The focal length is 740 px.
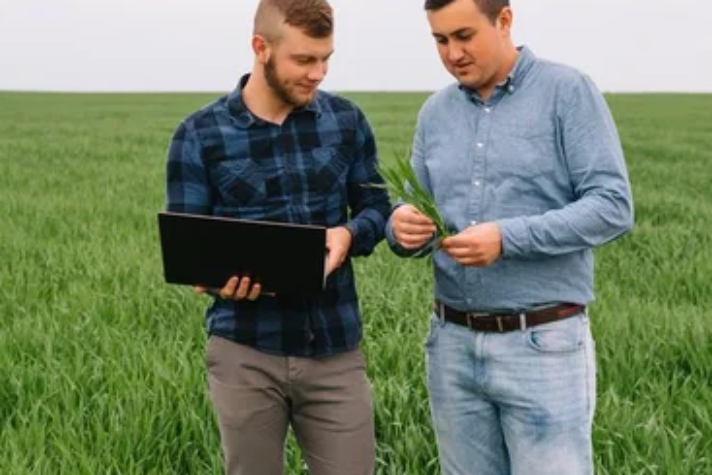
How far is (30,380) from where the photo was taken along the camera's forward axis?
12.1 feet

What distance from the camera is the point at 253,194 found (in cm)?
225

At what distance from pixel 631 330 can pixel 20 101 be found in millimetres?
47128

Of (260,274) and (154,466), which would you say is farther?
(154,466)

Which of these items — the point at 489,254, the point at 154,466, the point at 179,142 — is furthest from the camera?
the point at 154,466

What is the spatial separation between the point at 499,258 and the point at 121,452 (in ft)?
6.24

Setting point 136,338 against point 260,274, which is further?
point 136,338

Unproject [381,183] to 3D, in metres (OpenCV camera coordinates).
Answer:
(0.08, -0.18, 2.45)

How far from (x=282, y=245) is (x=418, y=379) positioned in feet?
6.38

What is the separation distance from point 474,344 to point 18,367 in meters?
2.60

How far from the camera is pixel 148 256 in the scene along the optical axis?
20.3 feet

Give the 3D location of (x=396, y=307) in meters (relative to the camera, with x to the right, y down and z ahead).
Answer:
(0.26, 0.45, 4.81)

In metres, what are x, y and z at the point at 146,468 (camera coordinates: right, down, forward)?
(-0.84, 0.93, 3.09)

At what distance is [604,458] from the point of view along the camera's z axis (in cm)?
298

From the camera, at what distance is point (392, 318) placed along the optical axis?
15.5ft

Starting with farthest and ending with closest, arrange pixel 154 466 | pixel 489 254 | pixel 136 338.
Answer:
pixel 136 338, pixel 154 466, pixel 489 254

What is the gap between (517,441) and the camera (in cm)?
206

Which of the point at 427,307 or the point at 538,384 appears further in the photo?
the point at 427,307

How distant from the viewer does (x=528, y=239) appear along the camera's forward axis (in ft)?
6.29

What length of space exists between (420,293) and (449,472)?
302 cm

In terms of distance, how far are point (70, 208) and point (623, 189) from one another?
7498 mm

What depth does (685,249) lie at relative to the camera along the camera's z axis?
671 centimetres

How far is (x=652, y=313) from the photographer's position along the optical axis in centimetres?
463
